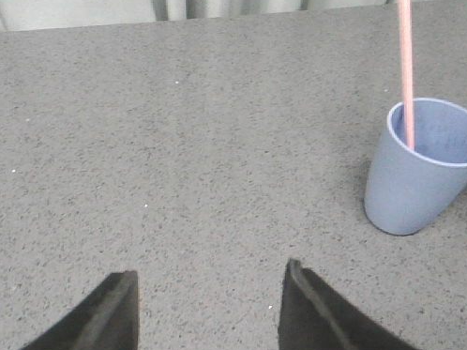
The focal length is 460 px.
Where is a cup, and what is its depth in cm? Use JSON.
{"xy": [412, 185], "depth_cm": 35.3}
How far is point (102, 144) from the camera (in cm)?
47.6
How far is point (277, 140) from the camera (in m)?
0.493
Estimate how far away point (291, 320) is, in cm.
11.1
